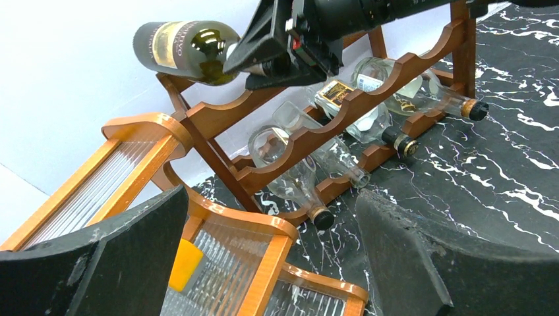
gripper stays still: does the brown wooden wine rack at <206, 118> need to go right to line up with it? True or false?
true
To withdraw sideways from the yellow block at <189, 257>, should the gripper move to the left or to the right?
right
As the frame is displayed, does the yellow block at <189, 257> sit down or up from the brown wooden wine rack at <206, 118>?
down
